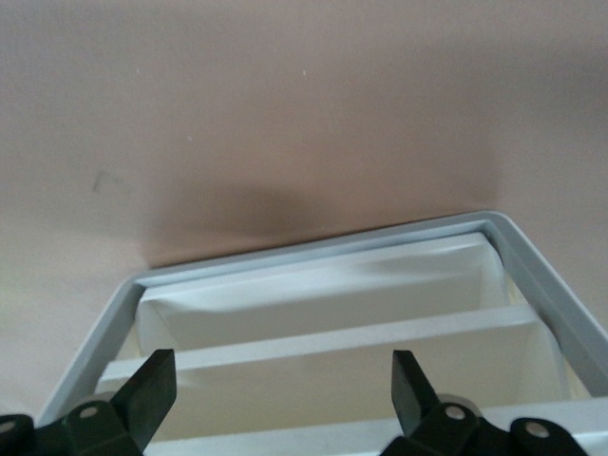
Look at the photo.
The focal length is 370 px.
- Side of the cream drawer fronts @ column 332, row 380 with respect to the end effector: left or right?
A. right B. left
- A
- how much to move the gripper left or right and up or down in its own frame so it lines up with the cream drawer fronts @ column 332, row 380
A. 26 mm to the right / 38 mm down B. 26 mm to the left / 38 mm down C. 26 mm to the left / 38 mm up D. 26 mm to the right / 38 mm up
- A
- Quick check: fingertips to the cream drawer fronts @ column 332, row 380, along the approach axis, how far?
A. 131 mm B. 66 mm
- B
